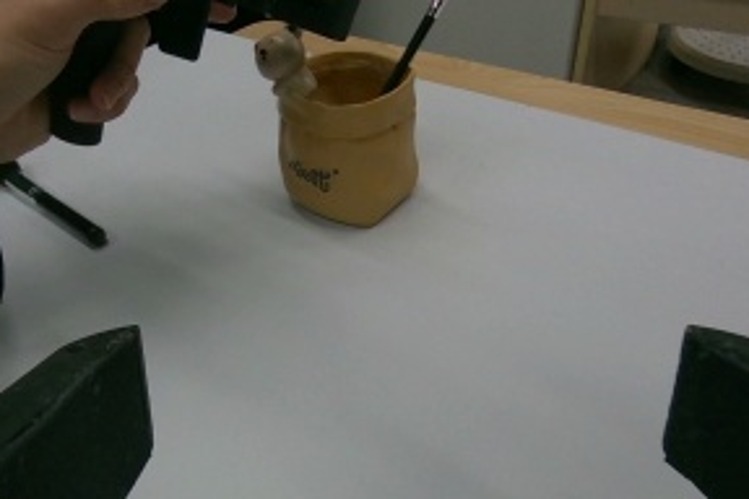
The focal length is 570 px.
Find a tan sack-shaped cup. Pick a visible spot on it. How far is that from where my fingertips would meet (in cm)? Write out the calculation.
Where the fingertips would meet: at (400, 344), depth ≈ 11.2 cm
Tan sack-shaped cup: at (344, 144), depth ≈ 30.0 cm
Ahead = object depth − fingertip depth = 30.0 − 11.2 = 18.8 cm
Right of the fingertips ≈ -1.5 cm
Down from the fingertips ≈ -9.5 cm
Straight-line distance = √(ahead² + right² + down²) = √(18.8² + (-1.5)² + (-9.5)²) = 21.1 cm
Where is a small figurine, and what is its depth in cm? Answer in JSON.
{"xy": [284, 58], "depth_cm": 29.2}
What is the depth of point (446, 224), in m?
0.332
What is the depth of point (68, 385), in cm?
7.0
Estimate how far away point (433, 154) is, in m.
0.390
